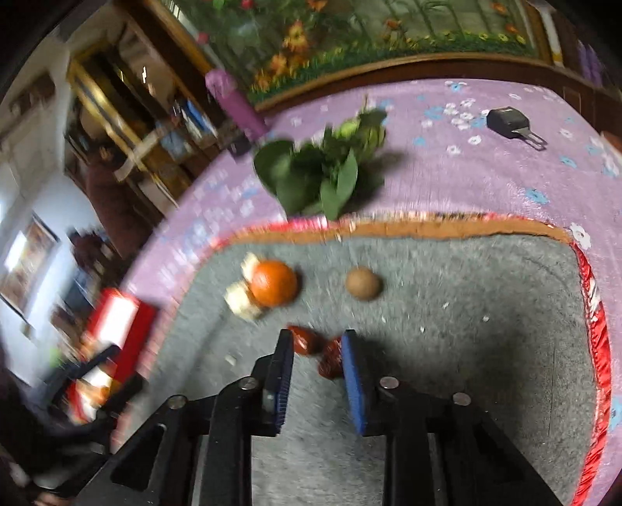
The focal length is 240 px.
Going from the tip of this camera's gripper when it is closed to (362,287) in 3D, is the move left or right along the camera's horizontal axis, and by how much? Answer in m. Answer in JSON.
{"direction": "right", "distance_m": 0.029}

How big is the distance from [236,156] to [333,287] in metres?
0.469

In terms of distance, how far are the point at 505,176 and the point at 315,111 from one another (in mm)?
478

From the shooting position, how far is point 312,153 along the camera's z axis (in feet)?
0.665

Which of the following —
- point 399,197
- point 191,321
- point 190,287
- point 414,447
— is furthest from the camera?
point 190,287

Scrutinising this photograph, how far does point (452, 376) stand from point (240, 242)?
0.755 ft

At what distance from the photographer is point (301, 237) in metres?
0.214

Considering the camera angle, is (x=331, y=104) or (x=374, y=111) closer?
(x=374, y=111)

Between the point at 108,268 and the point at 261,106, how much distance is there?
2720mm

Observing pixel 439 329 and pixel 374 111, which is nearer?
pixel 439 329

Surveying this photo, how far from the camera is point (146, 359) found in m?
0.242

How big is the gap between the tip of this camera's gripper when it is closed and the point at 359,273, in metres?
0.050

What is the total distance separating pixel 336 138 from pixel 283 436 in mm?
222

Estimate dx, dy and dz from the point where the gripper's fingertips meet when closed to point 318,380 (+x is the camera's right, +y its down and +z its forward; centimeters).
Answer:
(0.3, 2.8, 1.2)

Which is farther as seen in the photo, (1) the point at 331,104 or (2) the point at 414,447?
(1) the point at 331,104

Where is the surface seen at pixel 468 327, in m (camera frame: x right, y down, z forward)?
(0.089, 0.029, 0.114)

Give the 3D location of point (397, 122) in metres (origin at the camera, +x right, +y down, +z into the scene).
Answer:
(0.127, -0.231, 0.288)

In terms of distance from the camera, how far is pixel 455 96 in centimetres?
26.8

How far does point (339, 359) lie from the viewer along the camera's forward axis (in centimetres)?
12.8

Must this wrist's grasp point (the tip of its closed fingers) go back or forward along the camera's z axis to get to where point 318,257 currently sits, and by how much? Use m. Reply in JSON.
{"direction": "forward", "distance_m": 0.066}

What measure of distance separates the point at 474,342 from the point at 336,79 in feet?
4.180

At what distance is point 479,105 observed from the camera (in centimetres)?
23.1

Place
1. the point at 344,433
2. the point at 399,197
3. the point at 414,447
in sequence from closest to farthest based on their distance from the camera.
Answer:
the point at 414,447 < the point at 344,433 < the point at 399,197

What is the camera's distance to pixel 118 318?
33.3 cm

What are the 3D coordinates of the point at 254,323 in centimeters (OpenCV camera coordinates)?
(-4.8, 3.8, 18.9)

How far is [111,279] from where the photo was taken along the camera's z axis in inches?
90.69

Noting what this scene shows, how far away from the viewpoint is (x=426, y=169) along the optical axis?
206mm
